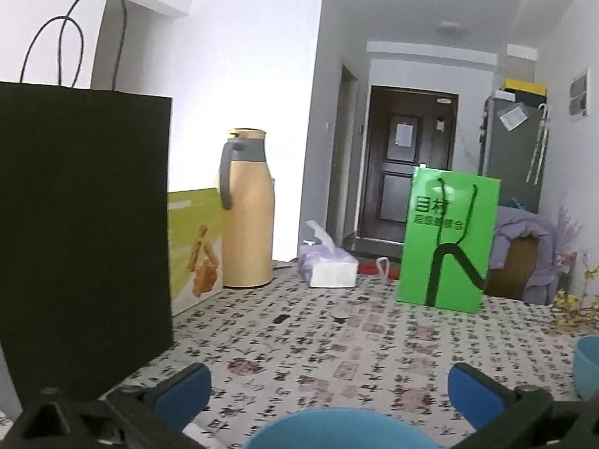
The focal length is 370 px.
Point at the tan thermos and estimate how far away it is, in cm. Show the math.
Position in the image: (247, 211)
Edges: (242, 128), (251, 288)
Span in the image = √((251 - 242)² + (288 - 128)²) = 160 px
Actual span ≈ 33.6 cm
Depth = focal length · actual span / span in the image = 370 · 33.6 / 160 = 77.7 cm
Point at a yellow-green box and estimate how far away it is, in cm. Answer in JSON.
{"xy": [195, 246], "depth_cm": 63.5}
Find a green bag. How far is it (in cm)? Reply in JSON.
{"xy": [448, 241], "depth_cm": 74.1}
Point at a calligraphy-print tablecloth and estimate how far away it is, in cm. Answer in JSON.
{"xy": [334, 341], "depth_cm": 58.9}
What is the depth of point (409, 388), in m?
0.473
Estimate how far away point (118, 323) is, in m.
0.393
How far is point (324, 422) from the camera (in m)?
0.294
